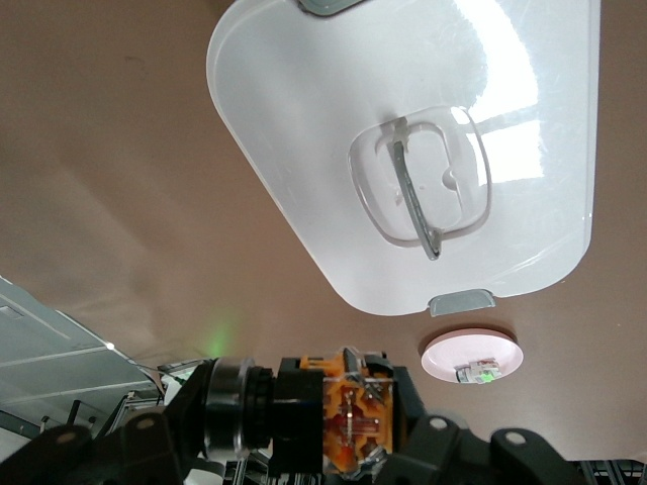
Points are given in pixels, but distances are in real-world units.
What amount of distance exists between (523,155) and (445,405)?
812 mm

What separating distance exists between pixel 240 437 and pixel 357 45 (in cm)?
21.4

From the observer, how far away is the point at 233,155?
47.8 cm

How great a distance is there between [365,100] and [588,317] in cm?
60.5

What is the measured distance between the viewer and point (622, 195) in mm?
469

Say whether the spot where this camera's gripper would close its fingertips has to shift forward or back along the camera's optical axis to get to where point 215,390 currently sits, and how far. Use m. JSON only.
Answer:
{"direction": "back", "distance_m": 0.035}

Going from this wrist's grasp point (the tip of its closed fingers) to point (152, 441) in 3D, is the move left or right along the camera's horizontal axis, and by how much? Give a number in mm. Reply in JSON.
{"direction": "left", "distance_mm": 37}

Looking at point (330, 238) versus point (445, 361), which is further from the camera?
point (445, 361)

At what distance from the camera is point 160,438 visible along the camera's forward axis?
10.6cm

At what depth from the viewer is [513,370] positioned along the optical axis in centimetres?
76.4

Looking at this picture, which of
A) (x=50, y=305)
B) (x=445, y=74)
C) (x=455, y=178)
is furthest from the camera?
(x=50, y=305)

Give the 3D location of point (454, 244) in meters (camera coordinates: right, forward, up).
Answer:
(0.112, 0.344, 0.002)

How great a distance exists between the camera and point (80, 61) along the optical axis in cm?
41.1

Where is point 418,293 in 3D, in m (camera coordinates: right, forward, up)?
(0.092, 0.397, -0.047)

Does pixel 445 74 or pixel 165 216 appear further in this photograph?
pixel 165 216

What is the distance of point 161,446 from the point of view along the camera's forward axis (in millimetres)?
102

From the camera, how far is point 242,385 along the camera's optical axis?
5.12 inches

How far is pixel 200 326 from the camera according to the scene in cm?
77.3

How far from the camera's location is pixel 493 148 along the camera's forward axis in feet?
0.898

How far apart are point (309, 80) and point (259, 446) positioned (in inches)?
8.26

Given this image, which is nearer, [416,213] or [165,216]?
[416,213]

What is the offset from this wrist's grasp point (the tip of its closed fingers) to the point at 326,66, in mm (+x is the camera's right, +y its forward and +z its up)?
(10, 77, 174)

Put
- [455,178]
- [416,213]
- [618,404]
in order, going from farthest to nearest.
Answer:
1. [618,404]
2. [455,178]
3. [416,213]

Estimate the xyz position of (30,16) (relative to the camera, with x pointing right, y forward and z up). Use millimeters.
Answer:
(-291, 384, 226)

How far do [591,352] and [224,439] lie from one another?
31.56 inches

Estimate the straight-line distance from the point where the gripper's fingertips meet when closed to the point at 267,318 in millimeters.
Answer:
580

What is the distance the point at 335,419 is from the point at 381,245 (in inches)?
9.32
